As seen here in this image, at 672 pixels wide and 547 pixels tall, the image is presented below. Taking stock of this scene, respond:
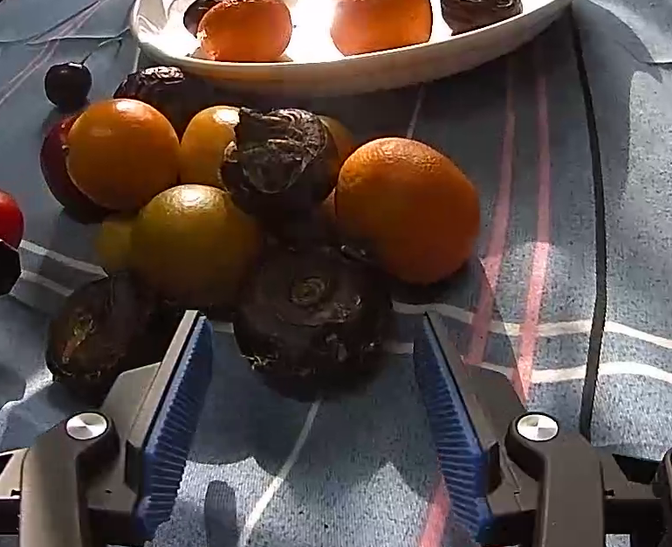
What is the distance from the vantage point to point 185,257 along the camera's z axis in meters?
0.146

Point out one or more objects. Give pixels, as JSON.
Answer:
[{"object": "black cable", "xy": [599, 204]}, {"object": "dark water chestnut", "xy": [312, 314]}]

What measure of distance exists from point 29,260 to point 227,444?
0.410 ft

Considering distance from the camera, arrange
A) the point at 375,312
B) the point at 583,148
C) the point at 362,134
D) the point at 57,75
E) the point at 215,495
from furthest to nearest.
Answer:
the point at 57,75 > the point at 362,134 > the point at 583,148 > the point at 375,312 > the point at 215,495

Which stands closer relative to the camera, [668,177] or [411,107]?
[668,177]

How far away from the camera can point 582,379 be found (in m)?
0.126

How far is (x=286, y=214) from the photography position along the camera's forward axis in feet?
0.473

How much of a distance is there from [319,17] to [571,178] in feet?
0.542

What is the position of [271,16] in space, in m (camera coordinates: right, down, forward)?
(-0.028, -0.111, 0.213)

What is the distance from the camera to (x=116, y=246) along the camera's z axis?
166mm

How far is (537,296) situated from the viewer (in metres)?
0.146

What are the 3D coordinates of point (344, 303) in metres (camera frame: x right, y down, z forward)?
(0.002, 0.008, 0.138)

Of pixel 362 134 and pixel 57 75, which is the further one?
pixel 57 75

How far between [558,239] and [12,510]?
0.514 feet

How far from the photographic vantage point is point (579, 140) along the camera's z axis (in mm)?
184

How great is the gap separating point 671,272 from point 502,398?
0.274 ft

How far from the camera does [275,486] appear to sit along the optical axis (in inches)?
4.82

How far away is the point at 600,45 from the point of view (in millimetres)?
205
